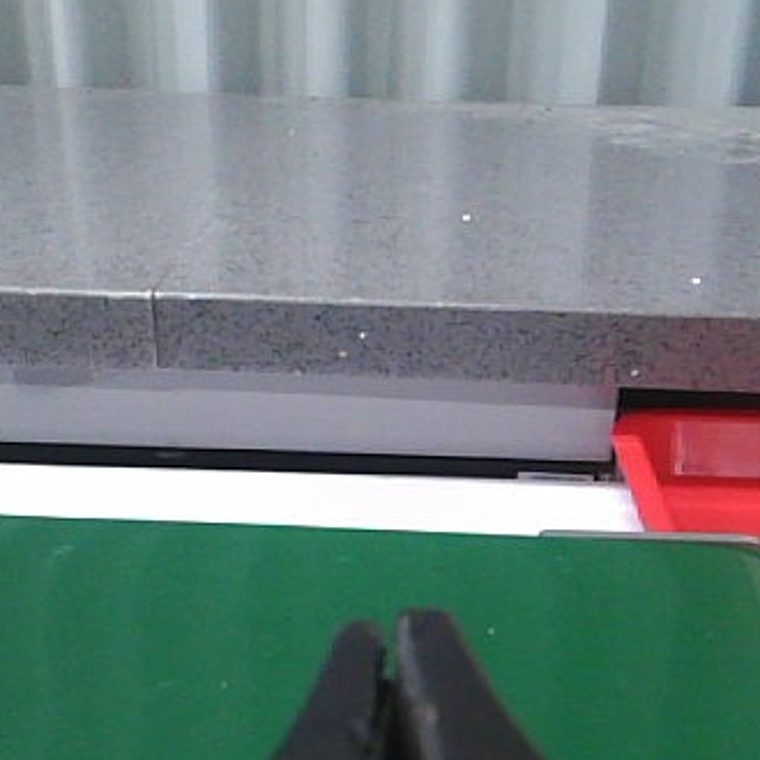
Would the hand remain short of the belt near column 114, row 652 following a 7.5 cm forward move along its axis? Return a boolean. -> True
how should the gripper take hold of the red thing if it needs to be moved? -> grip it gently by its raised edge and make sure it's free to move before pulling.
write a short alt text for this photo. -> gripper over a green surface near a speckled gray counter
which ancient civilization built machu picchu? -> the inca
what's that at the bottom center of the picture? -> those are the dark fingers of the gripper.
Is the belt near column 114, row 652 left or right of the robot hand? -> The answer is left.
